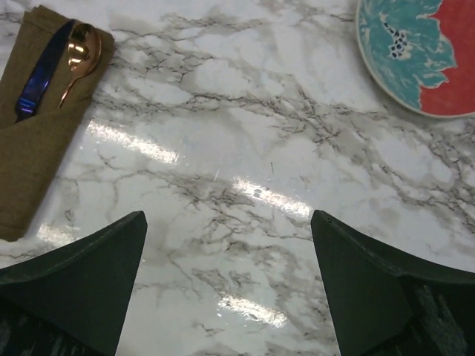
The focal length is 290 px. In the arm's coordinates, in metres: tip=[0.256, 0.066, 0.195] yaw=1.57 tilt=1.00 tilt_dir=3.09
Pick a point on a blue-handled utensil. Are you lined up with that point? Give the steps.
Blue-handled utensil: at (27, 105)
Spot straight below the gripper: (221, 217)
Error right in the image: about -0.203 m
Error up in the image: about 0.117 m
Image right, in the arm's axes = (cos(yaw), sin(yaw)) = (cos(1.57), sin(1.57)) = (0.001, 1.000)
Image up, in the arm's axes = (-sin(yaw), cos(yaw)) = (-1.000, 0.001)
Move = error right * image right + error up * image up = -0.203 * (0.001, 1.000) + 0.117 * (-1.000, 0.001) = (-0.117, -0.203) m
Goal = tip + move = (0.256, 0.066) + (-0.117, -0.203) = (0.139, -0.137) m
Distance to move = sqrt((-0.117)^2 + (-0.203)^2) = 0.234 m
Lined up (within 0.02 m)? 0.234 >= 0.02, so no
